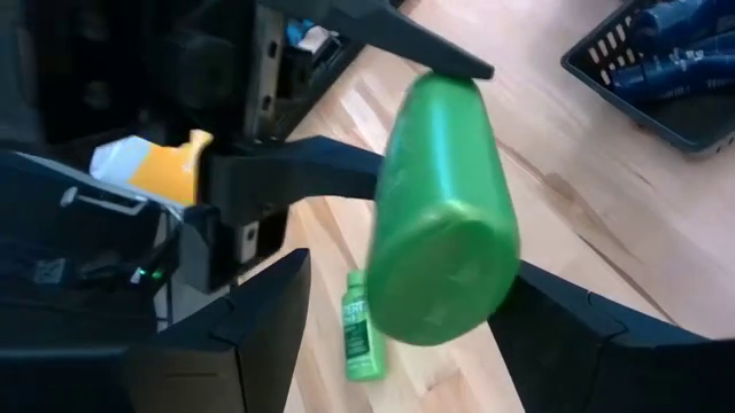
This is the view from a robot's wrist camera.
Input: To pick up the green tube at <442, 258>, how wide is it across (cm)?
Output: roughly 2.9 cm
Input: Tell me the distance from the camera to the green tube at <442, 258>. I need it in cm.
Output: Around 7.0 cm.
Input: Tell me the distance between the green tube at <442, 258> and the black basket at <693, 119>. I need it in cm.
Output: That's roughly 27.2 cm.
